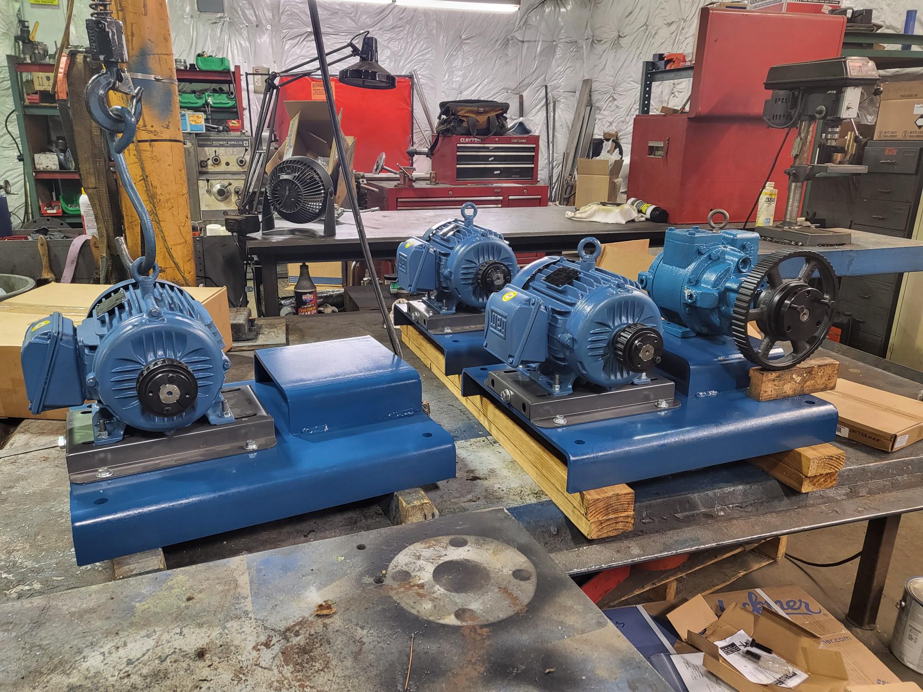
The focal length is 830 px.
Input: Judging by the image, how wide do you think the blue electric motor at pixel (131, 360) is?
Output: 0.32m
Input: Of the wood plank at pixel (535, 456) and the white rag, which one is farther from the camera?
Output: The white rag
Input: Which one's further back, the blue electric motor at pixel (131, 360) or the black power cord at pixel (767, 178)?
Output: The black power cord
Input: The blue steel baseplate at pixel (286, 467) — depth?
Output: 1.32m
